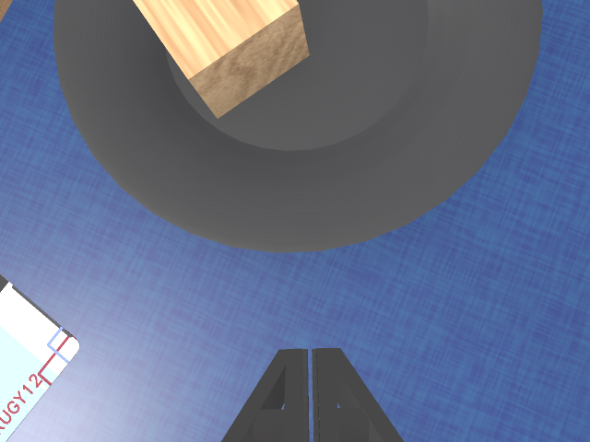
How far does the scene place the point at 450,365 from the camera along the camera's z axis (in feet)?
0.747

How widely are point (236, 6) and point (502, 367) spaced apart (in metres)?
0.149

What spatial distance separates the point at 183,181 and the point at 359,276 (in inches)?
2.78

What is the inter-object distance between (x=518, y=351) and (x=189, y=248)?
0.122 meters

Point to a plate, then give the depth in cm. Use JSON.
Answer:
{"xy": [312, 128], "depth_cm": 24.0}

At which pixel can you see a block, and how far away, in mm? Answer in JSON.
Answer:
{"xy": [229, 43], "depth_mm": 203}

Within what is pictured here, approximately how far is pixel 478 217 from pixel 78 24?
0.162m

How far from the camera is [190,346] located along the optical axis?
0.238 meters

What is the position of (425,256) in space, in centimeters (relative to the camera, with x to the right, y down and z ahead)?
(4.6, 1.3, 23.4)

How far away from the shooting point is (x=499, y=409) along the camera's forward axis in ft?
0.735

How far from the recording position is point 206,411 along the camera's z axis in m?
0.234

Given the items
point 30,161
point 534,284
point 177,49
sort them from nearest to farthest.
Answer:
1. point 177,49
2. point 534,284
3. point 30,161

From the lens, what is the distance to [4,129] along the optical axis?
0.843 feet

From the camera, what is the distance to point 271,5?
0.203m

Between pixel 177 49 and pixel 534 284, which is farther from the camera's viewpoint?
pixel 534 284

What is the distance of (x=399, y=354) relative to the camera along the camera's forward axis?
0.754ft

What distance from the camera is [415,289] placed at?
232 mm

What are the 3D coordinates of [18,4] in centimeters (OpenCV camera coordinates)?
(-10.9, -8.6, 26.4)
